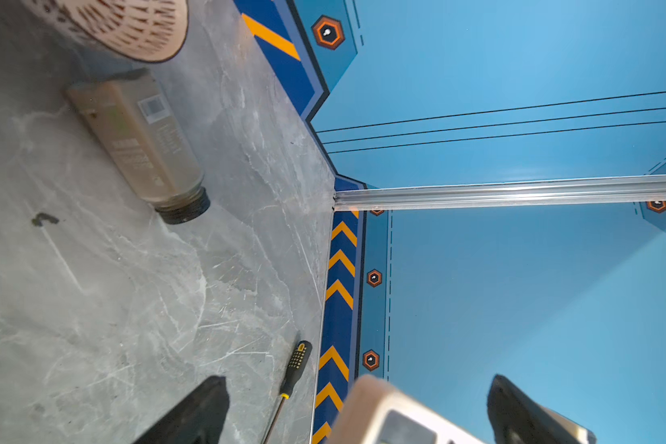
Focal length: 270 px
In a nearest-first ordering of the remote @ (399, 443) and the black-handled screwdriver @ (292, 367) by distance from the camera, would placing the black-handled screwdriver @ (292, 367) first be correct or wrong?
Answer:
wrong
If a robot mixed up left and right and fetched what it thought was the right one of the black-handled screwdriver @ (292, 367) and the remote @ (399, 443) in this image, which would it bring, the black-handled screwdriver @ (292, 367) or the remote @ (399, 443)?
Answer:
the black-handled screwdriver
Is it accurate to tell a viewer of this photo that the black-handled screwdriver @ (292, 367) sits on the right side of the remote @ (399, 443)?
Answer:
no
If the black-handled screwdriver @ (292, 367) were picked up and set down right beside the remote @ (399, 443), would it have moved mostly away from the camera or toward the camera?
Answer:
toward the camera
